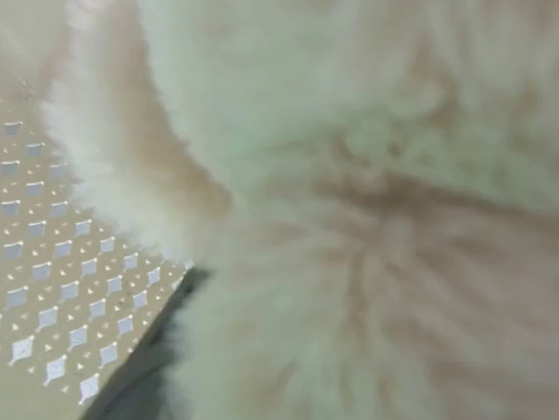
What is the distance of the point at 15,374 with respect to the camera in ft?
0.516

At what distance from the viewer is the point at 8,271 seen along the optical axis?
0.582 ft

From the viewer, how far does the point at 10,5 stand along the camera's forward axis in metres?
0.217

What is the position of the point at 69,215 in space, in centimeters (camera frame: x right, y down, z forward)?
(-8.8, 0.3, 21.1)

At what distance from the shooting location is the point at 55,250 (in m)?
0.195

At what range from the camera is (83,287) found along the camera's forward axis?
0.633ft

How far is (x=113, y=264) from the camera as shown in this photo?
21.0cm

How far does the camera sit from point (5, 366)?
157mm

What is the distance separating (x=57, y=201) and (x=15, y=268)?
0.128ft

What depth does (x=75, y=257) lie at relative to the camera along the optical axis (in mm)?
199

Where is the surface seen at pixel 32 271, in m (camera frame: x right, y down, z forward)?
(-0.090, 0.023, 0.184)

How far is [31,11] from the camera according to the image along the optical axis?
0.716ft

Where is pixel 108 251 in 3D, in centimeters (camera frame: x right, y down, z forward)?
(-7.3, 1.8, 21.3)
